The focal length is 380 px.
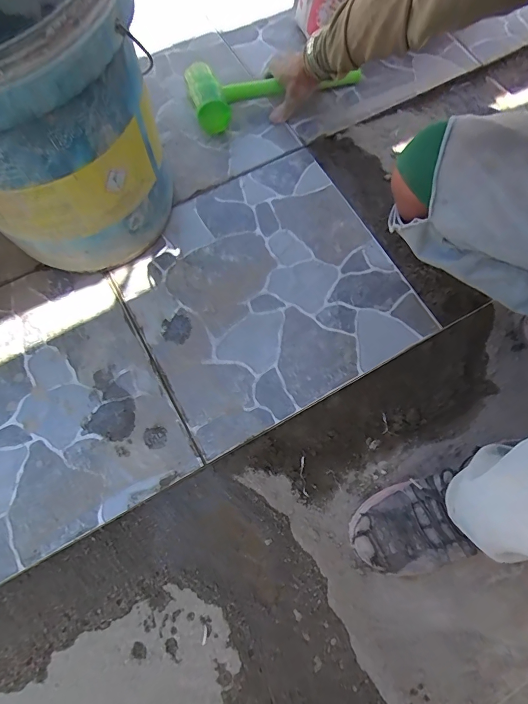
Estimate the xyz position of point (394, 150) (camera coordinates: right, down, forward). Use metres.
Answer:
(0.233, -0.357, 0.683)

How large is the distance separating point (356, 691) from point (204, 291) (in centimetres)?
56.0

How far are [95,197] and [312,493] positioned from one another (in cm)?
48.0

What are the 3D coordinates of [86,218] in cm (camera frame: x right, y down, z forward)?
(-22.7, -17.1, 49.9)

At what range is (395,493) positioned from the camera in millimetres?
494

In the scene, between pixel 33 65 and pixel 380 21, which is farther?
pixel 380 21

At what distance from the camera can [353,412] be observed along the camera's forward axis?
0.553 metres

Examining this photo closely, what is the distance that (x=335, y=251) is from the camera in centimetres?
62.4

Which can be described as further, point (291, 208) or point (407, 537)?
point (291, 208)

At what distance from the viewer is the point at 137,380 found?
1.838 ft

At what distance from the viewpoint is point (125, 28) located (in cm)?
39.3

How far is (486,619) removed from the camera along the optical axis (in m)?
0.479

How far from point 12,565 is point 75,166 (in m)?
0.492

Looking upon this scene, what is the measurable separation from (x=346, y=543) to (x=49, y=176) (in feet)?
1.887

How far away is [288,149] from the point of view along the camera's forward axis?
0.688 meters

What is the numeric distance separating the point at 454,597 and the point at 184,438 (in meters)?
0.415

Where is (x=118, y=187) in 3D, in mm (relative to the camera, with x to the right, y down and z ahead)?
(-184, -208, 493)

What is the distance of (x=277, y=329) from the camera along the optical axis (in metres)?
0.584

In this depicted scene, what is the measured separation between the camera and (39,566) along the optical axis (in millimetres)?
488

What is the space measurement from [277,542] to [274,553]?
1.3cm

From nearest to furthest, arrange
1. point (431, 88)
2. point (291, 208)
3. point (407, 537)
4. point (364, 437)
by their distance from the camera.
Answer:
1. point (407, 537)
2. point (364, 437)
3. point (291, 208)
4. point (431, 88)

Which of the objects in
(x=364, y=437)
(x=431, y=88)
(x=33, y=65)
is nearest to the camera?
(x=33, y=65)

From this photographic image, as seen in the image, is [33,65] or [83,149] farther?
[83,149]
